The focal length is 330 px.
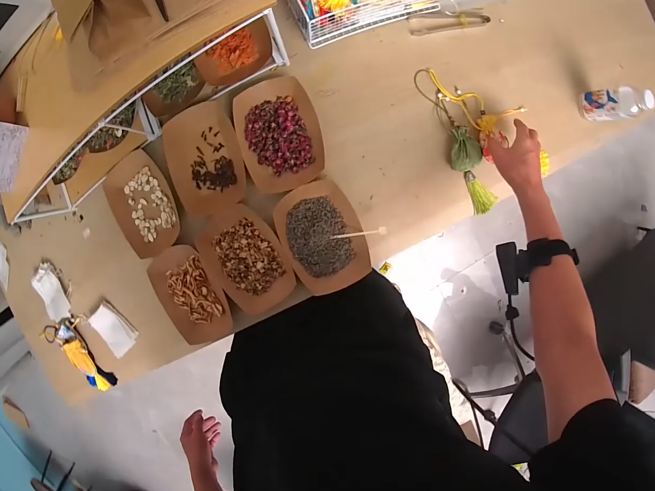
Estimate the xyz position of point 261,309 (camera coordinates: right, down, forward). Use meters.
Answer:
(-0.111, 0.105, 0.531)

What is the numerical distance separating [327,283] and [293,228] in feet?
0.340

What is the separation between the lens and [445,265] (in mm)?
2315

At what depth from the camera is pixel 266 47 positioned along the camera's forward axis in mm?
450

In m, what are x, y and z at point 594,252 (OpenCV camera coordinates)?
(1.670, 0.058, 1.579)

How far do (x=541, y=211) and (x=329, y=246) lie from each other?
32.0 cm

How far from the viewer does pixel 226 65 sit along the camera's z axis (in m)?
0.453

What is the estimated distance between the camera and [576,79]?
485 mm

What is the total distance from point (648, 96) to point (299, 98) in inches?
24.29

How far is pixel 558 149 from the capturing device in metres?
0.512

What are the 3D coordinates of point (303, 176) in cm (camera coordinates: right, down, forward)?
(-3.7, -10.3, 48.9)

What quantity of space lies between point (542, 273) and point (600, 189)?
179.6cm

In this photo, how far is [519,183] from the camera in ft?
1.274

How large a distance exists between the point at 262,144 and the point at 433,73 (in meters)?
0.306

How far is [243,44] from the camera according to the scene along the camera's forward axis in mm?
444

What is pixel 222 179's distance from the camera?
507 mm

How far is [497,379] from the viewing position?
1581 mm

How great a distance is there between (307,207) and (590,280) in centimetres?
209.8
